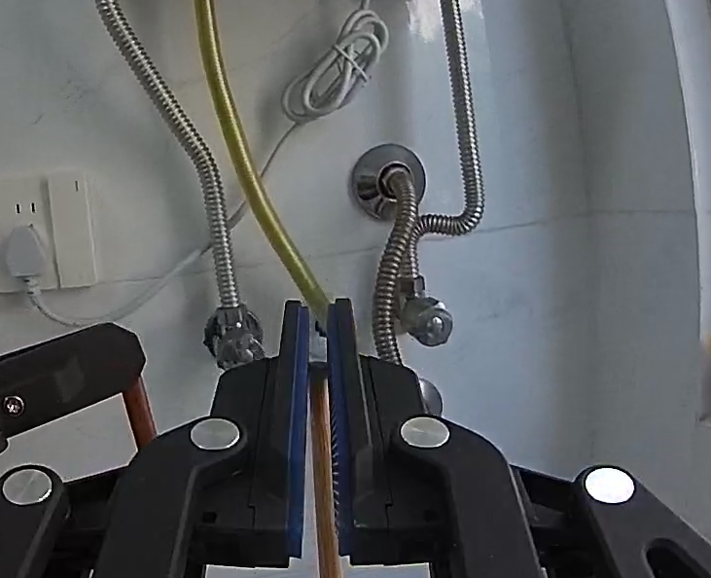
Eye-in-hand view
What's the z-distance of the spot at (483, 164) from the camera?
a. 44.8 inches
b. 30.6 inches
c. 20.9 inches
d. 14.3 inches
c
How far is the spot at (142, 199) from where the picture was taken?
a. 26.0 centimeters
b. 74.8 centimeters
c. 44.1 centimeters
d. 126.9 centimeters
c
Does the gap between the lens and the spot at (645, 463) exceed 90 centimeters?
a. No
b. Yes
a
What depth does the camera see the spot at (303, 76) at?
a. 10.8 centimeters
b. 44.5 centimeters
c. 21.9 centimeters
b
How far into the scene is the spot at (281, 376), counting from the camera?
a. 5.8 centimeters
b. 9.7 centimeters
b
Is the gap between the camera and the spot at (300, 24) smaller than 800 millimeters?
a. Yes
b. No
a
